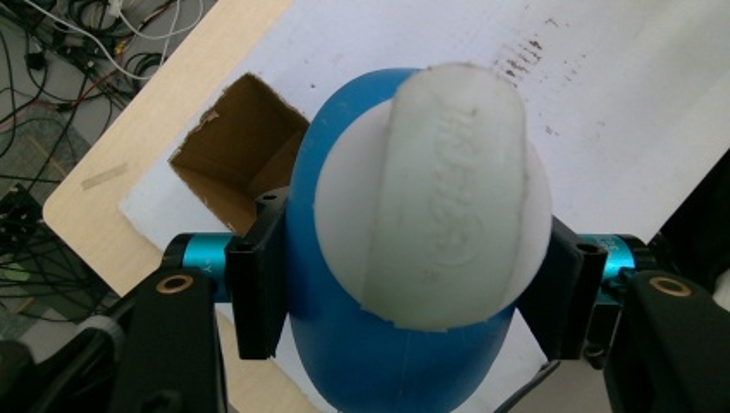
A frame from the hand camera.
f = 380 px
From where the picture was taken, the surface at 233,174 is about 389mm away.
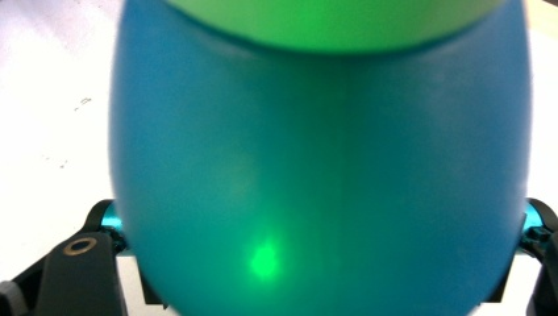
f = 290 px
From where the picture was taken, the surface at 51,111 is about 235mm away.
